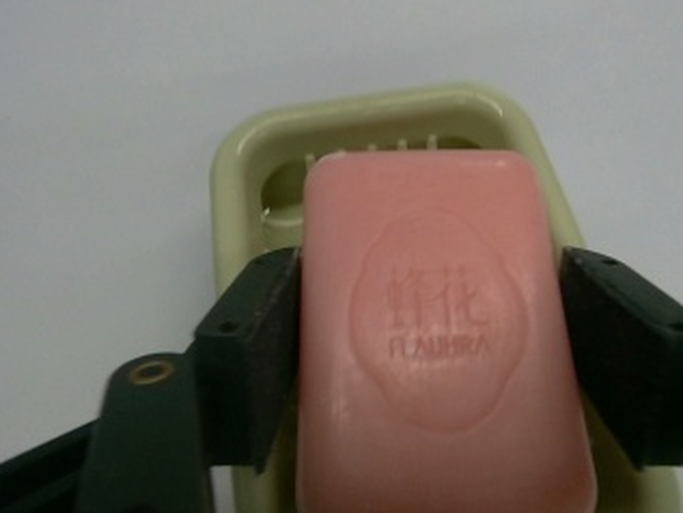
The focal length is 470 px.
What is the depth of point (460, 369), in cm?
7.2
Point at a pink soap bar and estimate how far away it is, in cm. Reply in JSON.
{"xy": [442, 421], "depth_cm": 7.0}
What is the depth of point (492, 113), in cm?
12.6
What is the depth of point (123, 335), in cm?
13.2
